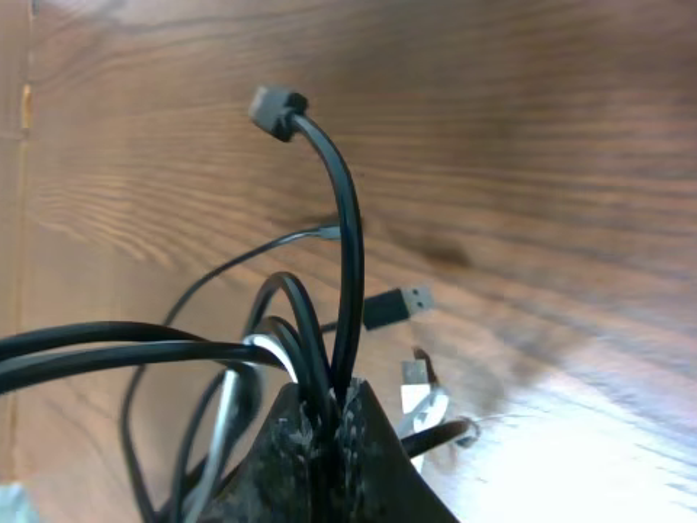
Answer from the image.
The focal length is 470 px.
[request] At what distance from the camera does point (266,451) appear?
[reply] 2.7 inches.
[request] Estimate how far from the lens point (556,236) is.
[reply] 8.0 inches.
[request] Depth estimate for point (642,266), please.
[reply] 7.2 inches.
